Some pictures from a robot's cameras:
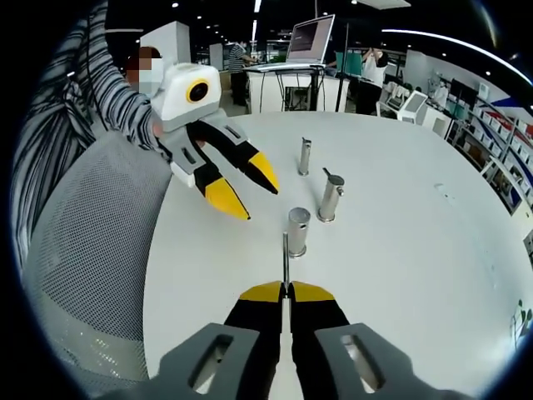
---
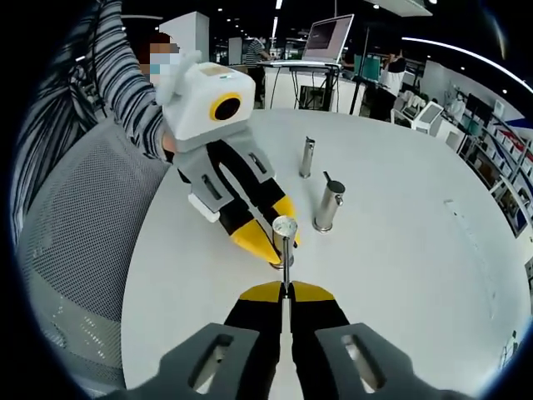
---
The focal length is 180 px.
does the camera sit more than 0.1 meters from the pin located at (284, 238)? yep
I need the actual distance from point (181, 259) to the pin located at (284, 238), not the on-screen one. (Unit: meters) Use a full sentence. The estimated distance from the pin located at (284, 238) to point (181, 259) is 0.128 meters.
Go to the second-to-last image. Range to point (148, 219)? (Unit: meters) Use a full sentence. The photo places point (148, 219) at a depth of 0.237 meters.
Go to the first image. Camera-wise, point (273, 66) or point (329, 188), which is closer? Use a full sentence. For point (273, 66) versus point (329, 188), closer to the camera is point (329, 188).
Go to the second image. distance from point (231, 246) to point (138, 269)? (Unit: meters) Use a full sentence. A string stretched from point (231, 246) to point (138, 269) would measure 0.127 meters.
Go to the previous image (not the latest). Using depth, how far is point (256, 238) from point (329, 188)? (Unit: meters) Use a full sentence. A straight line from point (256, 238) to point (329, 188) would be 0.106 meters long.
